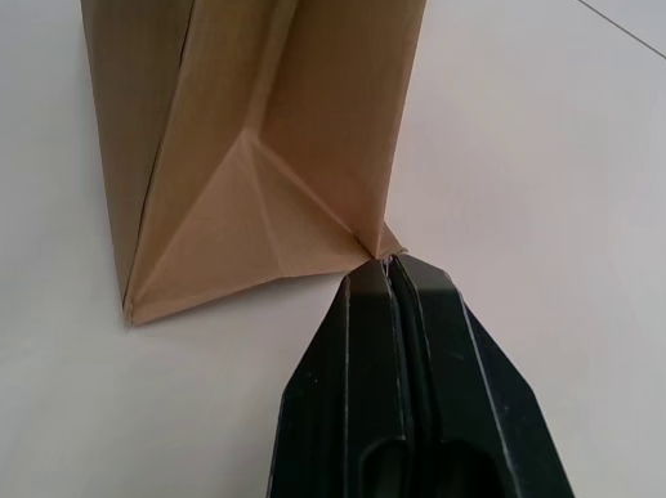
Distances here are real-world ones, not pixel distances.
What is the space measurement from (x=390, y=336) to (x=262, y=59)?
97 mm

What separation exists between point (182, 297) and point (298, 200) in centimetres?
4.1

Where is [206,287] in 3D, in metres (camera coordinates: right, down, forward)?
(-0.032, 0.010, 0.130)

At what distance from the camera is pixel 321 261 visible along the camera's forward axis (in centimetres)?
13.7

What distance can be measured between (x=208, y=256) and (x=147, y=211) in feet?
0.07

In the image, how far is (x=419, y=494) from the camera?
6.1 cm

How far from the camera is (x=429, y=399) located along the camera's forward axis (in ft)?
0.20

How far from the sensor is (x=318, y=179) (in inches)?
5.66

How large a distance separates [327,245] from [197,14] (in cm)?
6.7

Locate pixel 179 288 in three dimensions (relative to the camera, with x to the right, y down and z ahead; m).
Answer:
(-0.038, 0.010, 0.129)

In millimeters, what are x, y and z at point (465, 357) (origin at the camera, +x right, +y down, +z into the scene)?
(17, 14, 64)

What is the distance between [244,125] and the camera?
0.15 meters

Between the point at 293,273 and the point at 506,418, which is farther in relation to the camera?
the point at 293,273

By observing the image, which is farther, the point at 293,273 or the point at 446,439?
the point at 293,273

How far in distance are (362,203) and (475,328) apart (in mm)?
74

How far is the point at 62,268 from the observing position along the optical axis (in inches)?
5.76

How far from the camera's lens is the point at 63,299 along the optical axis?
0.14 metres

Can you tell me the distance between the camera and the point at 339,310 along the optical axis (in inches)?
2.92

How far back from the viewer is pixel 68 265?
14.7cm

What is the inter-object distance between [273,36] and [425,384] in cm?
10.4
